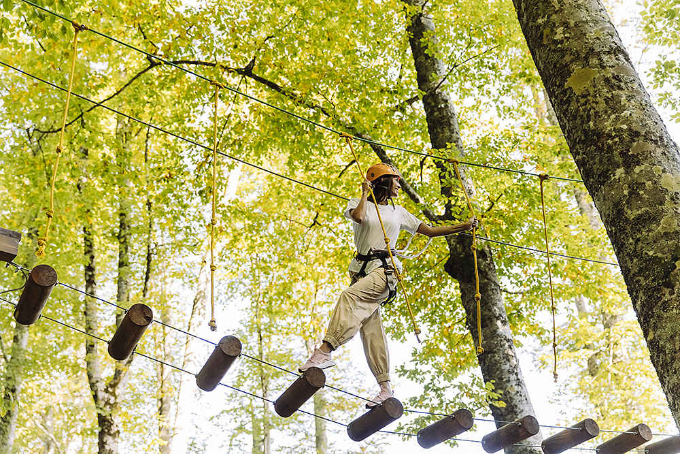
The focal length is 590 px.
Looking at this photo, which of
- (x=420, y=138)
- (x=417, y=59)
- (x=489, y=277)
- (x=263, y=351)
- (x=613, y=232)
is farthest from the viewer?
(x=263, y=351)

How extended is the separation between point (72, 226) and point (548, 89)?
7371 mm

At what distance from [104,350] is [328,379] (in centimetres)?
769

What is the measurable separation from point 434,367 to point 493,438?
321cm

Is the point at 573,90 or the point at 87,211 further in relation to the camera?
the point at 87,211

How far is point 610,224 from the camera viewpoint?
2193 millimetres

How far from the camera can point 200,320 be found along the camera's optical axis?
9.62m

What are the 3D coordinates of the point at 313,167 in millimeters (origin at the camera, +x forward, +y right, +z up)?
(8195, -366, 836)

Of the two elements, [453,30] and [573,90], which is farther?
[453,30]

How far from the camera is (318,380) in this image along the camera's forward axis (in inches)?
139

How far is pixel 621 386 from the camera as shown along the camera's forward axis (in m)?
10.6

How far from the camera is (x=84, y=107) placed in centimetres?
715

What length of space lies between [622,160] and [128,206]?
27.0 feet

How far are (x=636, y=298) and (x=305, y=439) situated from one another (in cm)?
1668

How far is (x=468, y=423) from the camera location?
14.0 ft

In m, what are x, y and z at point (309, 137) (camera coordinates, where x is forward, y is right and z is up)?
(7.30, -0.38, 1.12)

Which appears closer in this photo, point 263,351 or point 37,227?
point 37,227

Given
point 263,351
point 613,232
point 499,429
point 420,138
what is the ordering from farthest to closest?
point 263,351 > point 420,138 > point 499,429 > point 613,232

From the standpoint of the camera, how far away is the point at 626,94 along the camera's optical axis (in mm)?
2361

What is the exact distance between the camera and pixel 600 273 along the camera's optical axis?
815 cm

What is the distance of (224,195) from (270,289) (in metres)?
1.93

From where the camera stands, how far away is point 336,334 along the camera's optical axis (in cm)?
396

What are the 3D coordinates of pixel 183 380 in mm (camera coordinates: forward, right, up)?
(9438, -2512, -2474)
